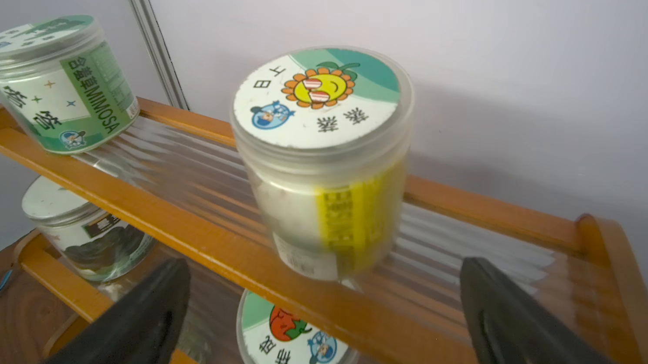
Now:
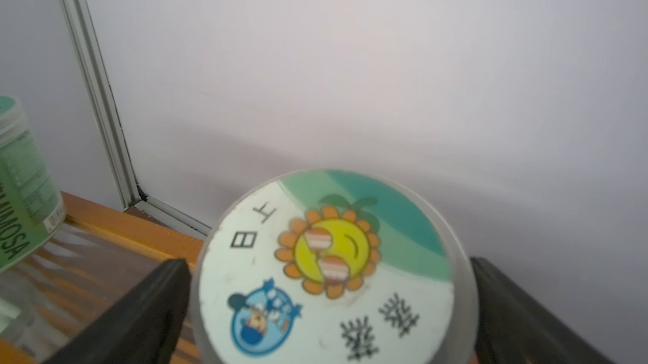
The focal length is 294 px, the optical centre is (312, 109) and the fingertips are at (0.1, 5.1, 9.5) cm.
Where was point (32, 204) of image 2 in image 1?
[117, 96]
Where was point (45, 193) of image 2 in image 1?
[124, 89]
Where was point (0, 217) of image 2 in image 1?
[98, 102]
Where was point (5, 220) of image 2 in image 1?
[101, 105]
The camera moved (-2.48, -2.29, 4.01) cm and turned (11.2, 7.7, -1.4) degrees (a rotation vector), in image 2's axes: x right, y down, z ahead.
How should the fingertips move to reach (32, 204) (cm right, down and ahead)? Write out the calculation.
Match in image 1: (117, 96)
Lens distortion: small, but non-square pixels can throw off triangulation
Depth by eye ≈ 17.1 cm
Right of the camera ≈ -16.4 cm
Down from the camera ≈ 5.2 cm
Offset = (right, down, depth) − fingertips = (-16.4, 5.2, 17.1) − (0.1, 5.1, 9.5) = (-16.5, 0.1, 7.6) cm
Between the fingers? no
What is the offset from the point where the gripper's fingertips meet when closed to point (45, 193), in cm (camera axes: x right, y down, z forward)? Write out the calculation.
Match in image 1: (124, 89)
Lens distortion: small, but non-square pixels can throw off triangulation
Depth by eye ≈ 17.9 cm
Right of the camera ≈ -16.4 cm
Down from the camera ≈ 4.8 cm
Offset = (right, down, depth) − fingertips = (-16.4, 4.8, 17.9) − (0.1, 5.1, 9.5) = (-16.5, -0.3, 8.4) cm
Between the fingers? no
